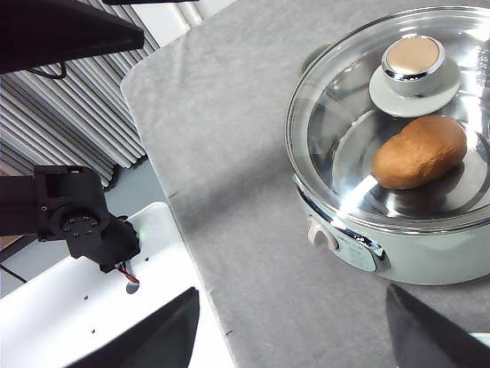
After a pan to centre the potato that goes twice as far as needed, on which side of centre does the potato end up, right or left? left
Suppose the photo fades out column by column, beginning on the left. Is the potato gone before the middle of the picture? no
